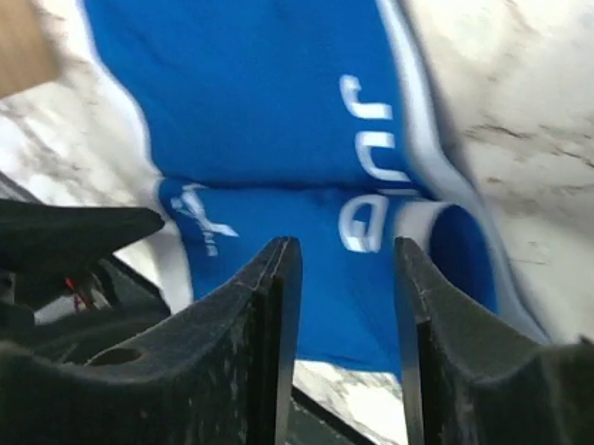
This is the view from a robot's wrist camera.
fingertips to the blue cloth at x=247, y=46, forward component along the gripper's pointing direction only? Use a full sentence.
Only counting the approach direction, the blue cloth at x=247, y=46 is forward of the fingertip plane by 7.5 cm.
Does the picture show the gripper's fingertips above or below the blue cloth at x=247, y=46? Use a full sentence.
The gripper's fingertips appear below the blue cloth at x=247, y=46 in the picture.
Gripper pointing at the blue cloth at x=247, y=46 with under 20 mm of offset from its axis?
no
